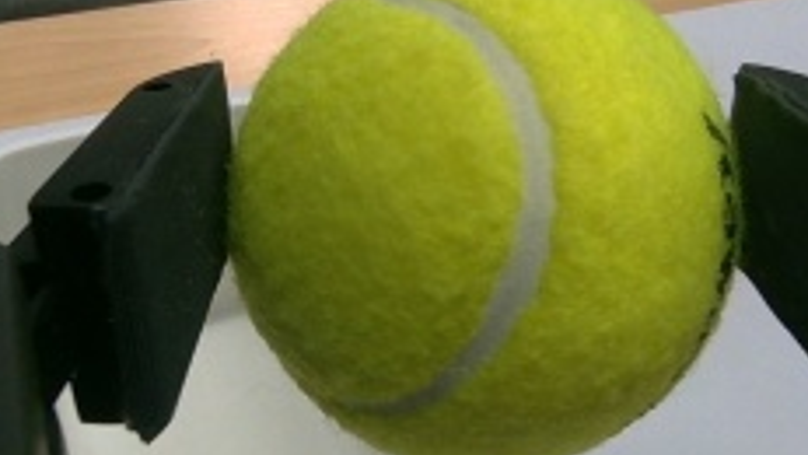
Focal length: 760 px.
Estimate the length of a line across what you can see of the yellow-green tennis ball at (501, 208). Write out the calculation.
True span ≈ 6.4 cm
Edges: (232, 208), (736, 208)
Span in pixels = 736 − 232 = 504 px
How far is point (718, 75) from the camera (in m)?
0.410
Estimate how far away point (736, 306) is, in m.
0.313
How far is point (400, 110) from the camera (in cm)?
8.4
